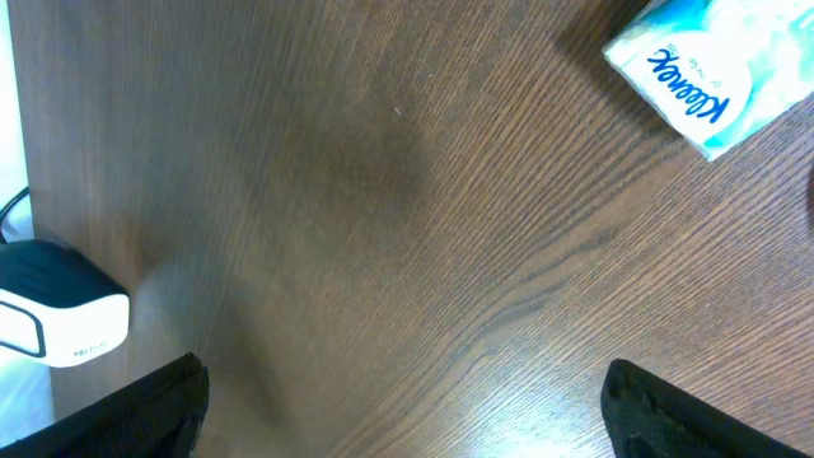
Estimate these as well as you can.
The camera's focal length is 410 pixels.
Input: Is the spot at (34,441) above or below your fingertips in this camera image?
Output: below
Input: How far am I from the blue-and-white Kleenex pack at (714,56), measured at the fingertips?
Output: 128 millimetres
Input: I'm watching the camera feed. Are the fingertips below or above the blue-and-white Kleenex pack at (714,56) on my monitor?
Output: below
